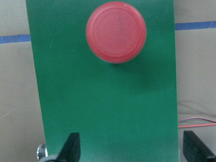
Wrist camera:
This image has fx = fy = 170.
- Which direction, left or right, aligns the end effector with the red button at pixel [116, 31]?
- Left, that's it.
